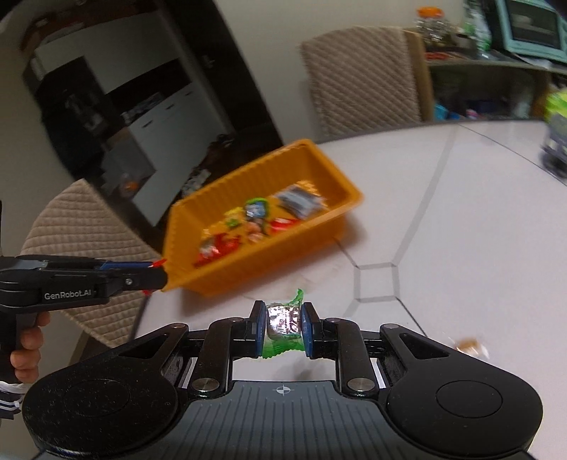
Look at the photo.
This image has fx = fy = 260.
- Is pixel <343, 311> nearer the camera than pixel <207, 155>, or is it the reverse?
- Pixel <343, 311>.
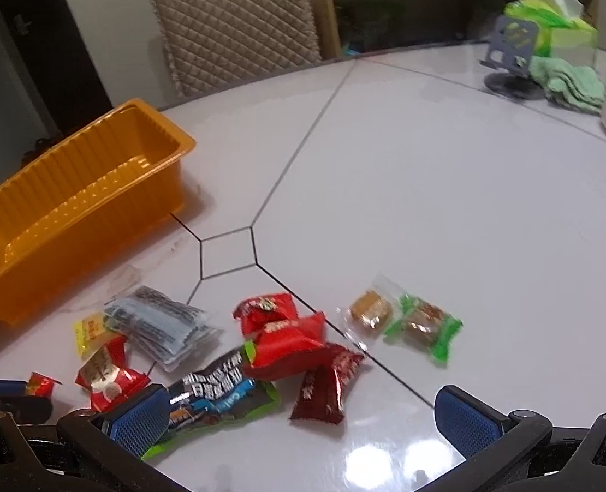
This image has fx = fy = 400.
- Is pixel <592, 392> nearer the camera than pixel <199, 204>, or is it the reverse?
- Pixel <592, 392>.
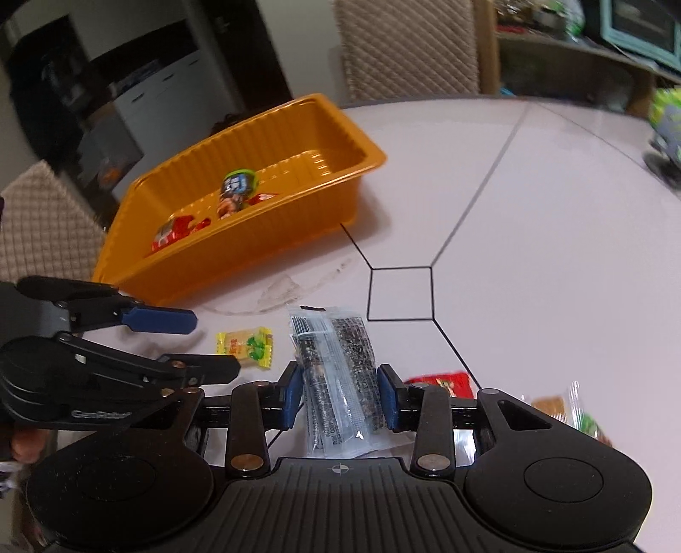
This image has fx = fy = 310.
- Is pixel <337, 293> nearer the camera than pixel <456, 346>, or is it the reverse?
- Pixel <456, 346>.
